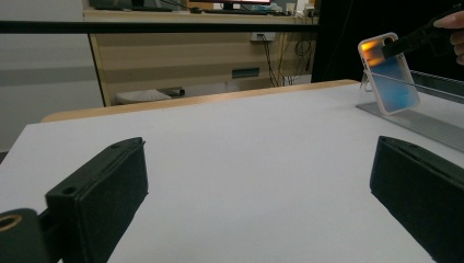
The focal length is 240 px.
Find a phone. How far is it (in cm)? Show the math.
Pixel: (396, 95)
Opposite edges: (375, 36), (401, 109)
Size in the image = √((401 - 375)² + (109 - 36)²) = 77 px
Real size ≈ 14.1 cm
Distance from the camera = focal length × real size / size in the image = 240 × 14.1 / 77 = 43.9 cm
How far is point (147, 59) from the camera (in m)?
1.331
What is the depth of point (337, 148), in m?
0.326
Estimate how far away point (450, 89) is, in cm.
38.2
